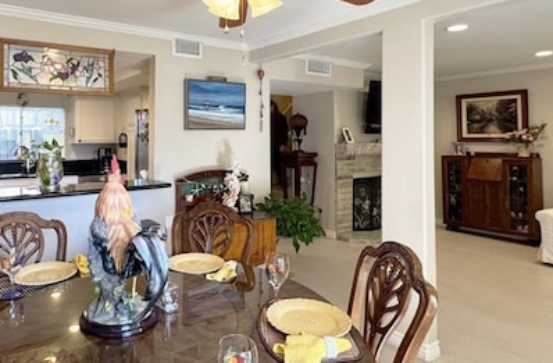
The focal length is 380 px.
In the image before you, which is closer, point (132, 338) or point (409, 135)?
point (132, 338)

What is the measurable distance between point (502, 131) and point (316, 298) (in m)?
5.46

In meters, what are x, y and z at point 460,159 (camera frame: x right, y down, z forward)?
(2.76, -0.37, 6.17)

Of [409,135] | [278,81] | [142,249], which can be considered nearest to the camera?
[142,249]

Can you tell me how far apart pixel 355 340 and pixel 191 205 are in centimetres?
246

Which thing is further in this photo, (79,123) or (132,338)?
(79,123)

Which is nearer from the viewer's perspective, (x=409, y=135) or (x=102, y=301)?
(x=102, y=301)

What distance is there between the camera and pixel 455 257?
197 inches

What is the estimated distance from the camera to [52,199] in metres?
2.83

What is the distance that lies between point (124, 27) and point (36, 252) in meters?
2.00

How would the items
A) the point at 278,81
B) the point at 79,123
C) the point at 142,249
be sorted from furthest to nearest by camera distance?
the point at 79,123 → the point at 278,81 → the point at 142,249

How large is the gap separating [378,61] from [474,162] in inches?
89.9

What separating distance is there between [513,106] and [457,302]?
11.5 feet

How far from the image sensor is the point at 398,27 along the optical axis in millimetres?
2674

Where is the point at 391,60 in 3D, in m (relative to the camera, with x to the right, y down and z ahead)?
(0.78, -0.86, 2.71)

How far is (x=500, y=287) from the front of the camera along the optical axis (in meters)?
4.10

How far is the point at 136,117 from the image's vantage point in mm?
5094

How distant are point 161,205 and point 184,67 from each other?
1328 mm

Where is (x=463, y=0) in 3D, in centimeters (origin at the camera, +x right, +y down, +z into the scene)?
(112, -111, 238)

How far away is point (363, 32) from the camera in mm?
2889

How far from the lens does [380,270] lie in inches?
64.0

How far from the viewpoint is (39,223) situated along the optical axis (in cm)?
202

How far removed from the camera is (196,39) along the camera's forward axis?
3.52 meters
